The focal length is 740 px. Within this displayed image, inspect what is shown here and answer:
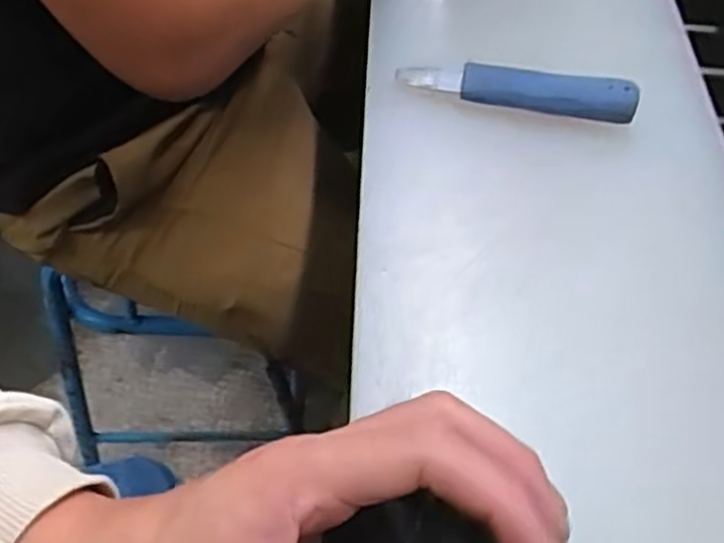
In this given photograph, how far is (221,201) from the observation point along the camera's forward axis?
0.627 m

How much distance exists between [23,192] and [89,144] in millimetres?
79

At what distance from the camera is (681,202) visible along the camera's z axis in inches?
18.69

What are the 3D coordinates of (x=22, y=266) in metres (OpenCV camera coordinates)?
(-0.575, -0.009, 1.265)

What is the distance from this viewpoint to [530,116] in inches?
18.93

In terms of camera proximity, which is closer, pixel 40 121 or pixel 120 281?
pixel 40 121

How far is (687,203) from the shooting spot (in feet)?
1.566

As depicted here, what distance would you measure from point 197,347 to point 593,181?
0.854m

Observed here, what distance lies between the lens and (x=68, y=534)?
0.255 meters

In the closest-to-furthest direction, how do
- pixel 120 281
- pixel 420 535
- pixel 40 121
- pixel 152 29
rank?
pixel 420 535 < pixel 152 29 < pixel 40 121 < pixel 120 281

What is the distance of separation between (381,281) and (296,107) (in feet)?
1.077

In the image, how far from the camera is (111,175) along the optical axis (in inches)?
22.93

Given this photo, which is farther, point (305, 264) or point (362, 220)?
point (305, 264)

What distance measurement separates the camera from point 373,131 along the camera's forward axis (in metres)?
0.473

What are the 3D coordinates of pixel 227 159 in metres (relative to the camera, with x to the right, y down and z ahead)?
(-0.115, -0.096, 0.634)

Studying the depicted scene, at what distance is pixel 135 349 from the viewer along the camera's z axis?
1.199m

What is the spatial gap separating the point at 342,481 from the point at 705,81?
1.824 feet

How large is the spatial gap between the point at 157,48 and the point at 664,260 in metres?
0.330

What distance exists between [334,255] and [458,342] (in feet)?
0.755

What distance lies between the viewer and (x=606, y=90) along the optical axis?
478mm

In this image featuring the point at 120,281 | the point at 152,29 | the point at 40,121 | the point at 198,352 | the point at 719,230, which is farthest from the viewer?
the point at 198,352

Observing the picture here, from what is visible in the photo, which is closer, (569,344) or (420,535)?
(420,535)

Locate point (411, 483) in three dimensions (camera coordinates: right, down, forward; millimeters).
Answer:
(16, 67, 232)
